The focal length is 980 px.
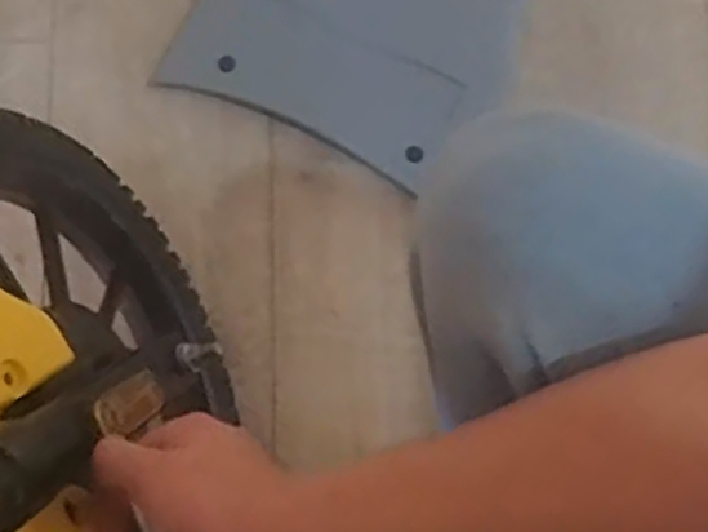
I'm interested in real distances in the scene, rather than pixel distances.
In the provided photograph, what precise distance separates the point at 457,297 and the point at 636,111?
1.773 ft

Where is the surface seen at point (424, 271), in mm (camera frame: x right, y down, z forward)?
(31, 3, 442)

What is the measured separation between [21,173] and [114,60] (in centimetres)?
26.8

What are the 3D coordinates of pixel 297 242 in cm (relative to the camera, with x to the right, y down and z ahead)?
(-5.1, -2.0, 85.9)

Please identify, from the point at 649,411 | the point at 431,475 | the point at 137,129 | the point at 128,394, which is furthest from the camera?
the point at 137,129

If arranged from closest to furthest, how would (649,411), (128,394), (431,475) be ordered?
(649,411)
(431,475)
(128,394)

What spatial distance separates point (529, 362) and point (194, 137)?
537 millimetres

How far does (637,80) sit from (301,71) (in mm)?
303

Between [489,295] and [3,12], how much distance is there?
654 mm

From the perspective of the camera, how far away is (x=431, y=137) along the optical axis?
86.7cm

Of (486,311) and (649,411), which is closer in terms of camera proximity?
(649,411)

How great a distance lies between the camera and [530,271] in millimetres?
402

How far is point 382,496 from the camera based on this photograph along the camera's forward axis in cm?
39.1

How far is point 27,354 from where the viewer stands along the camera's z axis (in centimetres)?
49.2

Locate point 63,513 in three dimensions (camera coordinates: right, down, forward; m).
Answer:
(-0.146, 0.124, 0.479)

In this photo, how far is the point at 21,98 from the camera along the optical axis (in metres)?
0.86

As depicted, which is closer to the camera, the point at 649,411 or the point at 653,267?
the point at 649,411

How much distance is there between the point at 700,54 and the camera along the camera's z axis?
3.035 ft

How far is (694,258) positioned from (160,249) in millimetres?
464

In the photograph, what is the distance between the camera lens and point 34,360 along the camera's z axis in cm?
49.4

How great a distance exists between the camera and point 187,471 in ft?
1.41

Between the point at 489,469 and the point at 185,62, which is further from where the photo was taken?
the point at 185,62

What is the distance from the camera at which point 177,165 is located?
87.1 cm
